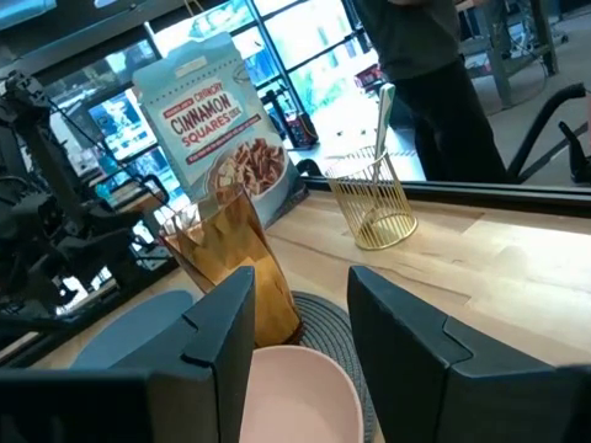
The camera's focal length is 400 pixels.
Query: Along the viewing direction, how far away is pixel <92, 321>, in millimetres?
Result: Approximately 713 mm.
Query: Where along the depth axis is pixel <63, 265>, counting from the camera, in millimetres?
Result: Approximately 481 mm.
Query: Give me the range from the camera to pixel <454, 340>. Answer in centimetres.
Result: Approximately 6.8 cm.
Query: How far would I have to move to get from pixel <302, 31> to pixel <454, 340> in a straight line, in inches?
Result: Approximately 169.7 in.
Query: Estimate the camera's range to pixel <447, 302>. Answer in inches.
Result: Approximately 13.9 in.
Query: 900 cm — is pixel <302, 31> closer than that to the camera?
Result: Yes.
